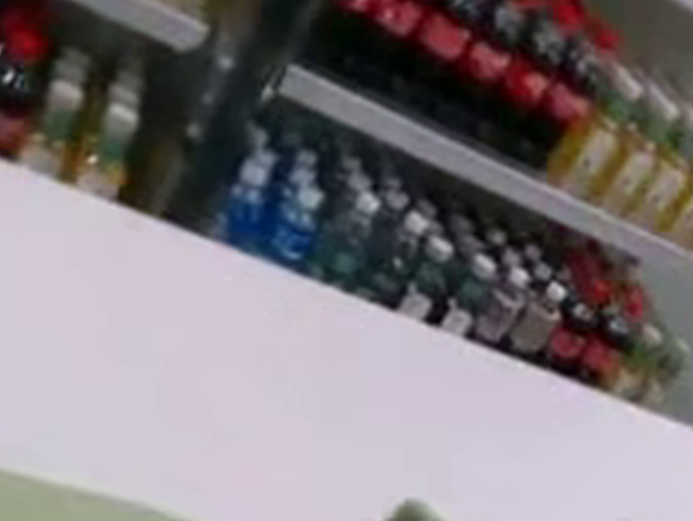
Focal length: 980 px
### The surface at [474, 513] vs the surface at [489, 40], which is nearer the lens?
surface at [474, 513]

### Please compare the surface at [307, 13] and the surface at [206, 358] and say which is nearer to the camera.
surface at [206, 358]

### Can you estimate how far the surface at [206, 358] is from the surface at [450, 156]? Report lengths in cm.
96

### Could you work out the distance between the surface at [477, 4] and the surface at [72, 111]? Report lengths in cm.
55

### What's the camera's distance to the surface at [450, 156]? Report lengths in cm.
138

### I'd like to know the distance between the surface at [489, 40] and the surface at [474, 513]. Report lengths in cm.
99

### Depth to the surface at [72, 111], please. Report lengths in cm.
129

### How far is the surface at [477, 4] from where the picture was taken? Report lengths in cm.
134

